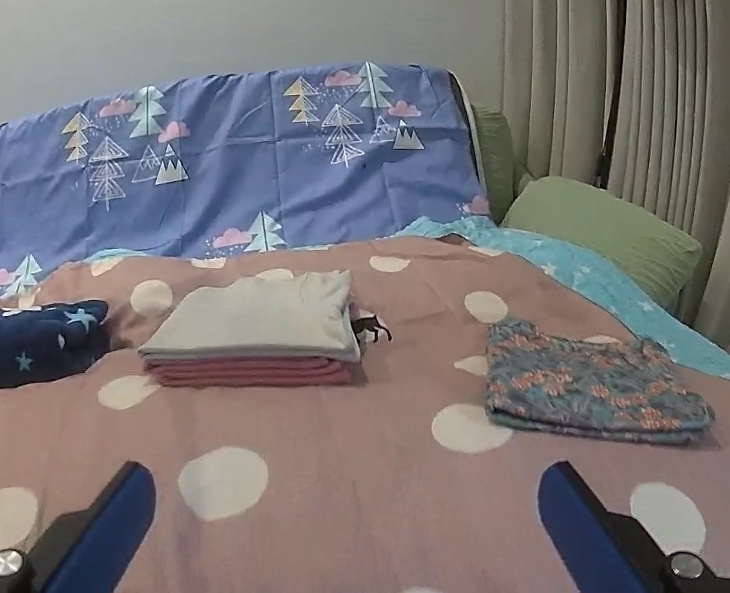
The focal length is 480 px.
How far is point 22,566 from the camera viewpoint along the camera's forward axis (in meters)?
0.06

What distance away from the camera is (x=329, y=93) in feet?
3.81

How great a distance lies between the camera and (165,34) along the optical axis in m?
1.10

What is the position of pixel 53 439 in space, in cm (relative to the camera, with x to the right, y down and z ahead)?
(-28.7, 12.8, 35.5)

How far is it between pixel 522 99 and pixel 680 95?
0.66 metres

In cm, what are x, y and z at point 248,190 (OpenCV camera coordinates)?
(-27.6, -25.7, 110.1)

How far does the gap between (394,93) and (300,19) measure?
0.36 meters

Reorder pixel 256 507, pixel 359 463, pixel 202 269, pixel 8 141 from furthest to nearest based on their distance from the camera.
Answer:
pixel 8 141
pixel 202 269
pixel 359 463
pixel 256 507

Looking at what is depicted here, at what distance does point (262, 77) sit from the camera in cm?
112.5

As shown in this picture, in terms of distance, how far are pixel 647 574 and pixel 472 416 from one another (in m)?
0.33

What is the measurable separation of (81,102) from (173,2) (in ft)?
1.26

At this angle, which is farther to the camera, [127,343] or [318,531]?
[127,343]

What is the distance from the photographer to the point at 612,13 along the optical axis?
92.1 centimetres

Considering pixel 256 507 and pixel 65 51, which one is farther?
pixel 65 51

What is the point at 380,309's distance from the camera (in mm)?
700

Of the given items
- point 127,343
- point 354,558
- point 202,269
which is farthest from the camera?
point 202,269

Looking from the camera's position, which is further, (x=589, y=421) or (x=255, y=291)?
(x=255, y=291)

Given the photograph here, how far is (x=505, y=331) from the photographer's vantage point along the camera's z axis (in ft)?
2.05

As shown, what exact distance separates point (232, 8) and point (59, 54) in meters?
0.52

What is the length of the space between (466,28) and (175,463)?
1503mm

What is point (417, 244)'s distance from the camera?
87.3 cm

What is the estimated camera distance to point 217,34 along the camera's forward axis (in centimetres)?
113.9

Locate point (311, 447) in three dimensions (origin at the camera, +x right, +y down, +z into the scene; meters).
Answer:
(-0.042, 0.120, 0.363)
